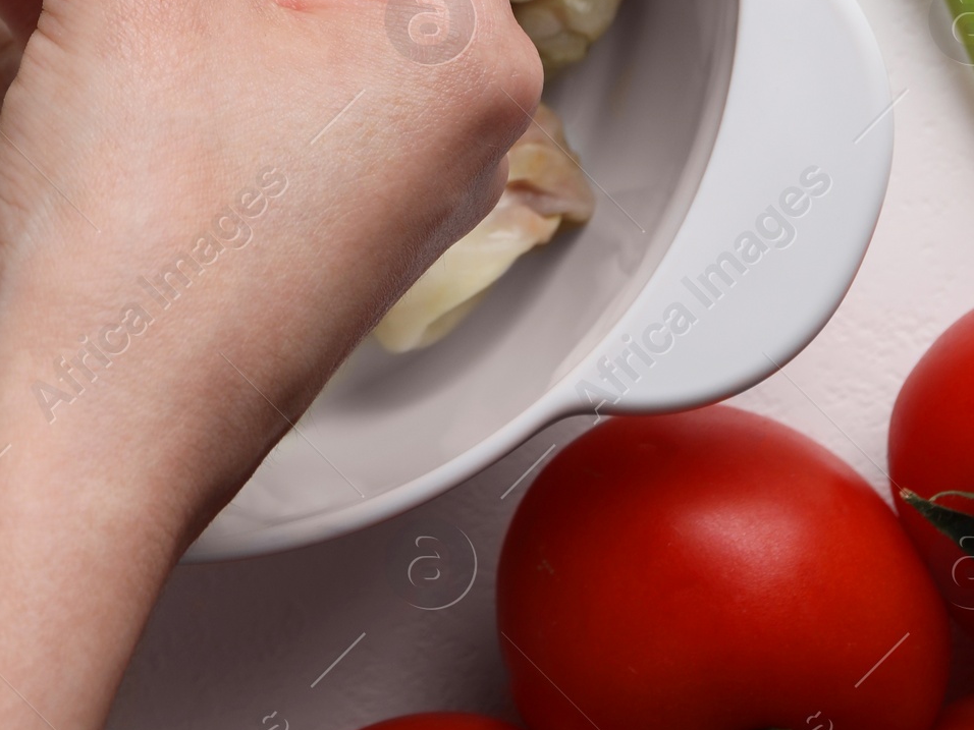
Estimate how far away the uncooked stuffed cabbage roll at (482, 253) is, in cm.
71.9
